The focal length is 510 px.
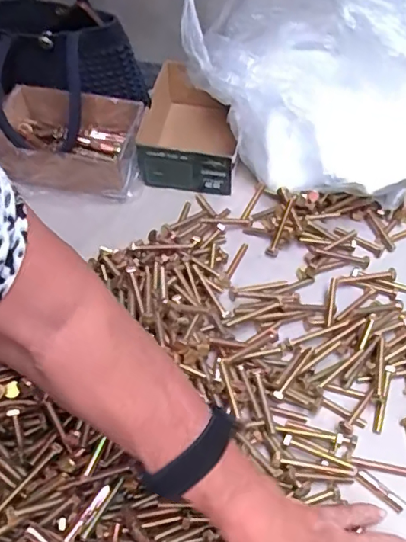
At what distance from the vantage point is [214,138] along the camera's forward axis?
76.3cm

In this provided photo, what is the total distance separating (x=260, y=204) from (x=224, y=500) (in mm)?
431

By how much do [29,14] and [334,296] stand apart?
49.8 centimetres

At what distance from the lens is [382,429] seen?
1.494 feet

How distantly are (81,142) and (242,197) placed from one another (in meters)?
0.208

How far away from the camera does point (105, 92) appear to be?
0.680m

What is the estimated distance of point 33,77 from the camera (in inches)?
26.80

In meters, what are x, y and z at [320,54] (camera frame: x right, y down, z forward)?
(0.145, -0.256, 0.632)

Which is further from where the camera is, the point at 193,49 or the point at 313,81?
the point at 313,81

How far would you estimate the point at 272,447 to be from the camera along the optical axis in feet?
1.449

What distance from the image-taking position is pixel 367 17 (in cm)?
54.2

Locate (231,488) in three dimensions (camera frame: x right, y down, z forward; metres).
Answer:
(0.019, 0.140, 0.317)

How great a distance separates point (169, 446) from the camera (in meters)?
0.308

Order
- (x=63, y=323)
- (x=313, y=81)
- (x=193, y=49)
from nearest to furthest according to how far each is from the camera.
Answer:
1. (x=63, y=323)
2. (x=193, y=49)
3. (x=313, y=81)

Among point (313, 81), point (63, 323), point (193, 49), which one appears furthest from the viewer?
point (313, 81)

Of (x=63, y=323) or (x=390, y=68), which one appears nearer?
(x=63, y=323)

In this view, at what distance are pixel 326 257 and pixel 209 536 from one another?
1.086ft

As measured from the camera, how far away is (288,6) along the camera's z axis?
24.03 inches

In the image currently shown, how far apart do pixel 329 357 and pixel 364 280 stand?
0.368ft

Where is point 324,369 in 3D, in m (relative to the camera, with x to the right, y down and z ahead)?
(0.123, 0.100, 0.496)

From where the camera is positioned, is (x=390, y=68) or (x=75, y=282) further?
(x=390, y=68)

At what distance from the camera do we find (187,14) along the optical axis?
546mm

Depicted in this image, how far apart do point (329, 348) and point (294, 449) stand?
0.365ft
